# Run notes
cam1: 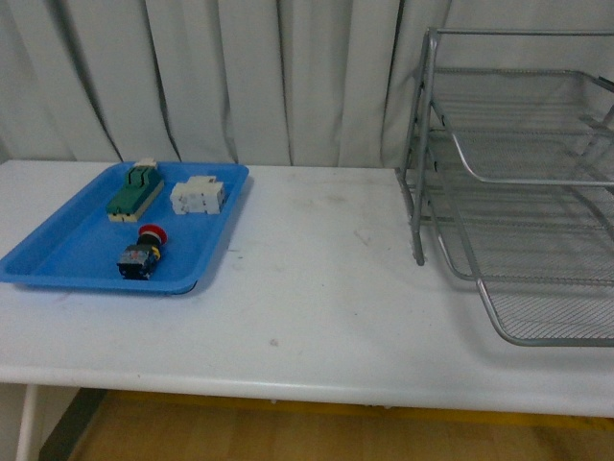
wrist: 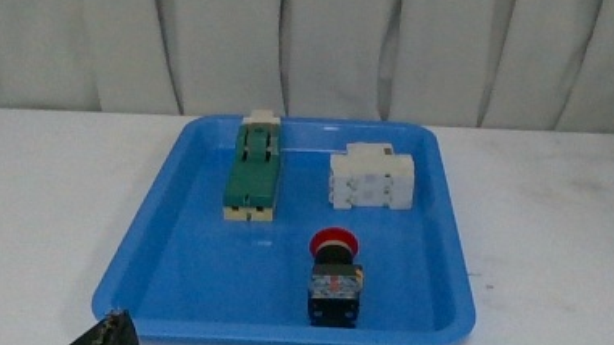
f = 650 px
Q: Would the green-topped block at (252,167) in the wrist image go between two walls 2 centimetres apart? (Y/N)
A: N.
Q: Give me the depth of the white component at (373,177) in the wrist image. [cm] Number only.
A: 58.5
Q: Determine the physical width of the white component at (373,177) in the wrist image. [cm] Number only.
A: 7.6
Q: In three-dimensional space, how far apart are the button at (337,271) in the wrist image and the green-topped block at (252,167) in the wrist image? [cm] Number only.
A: 18.2
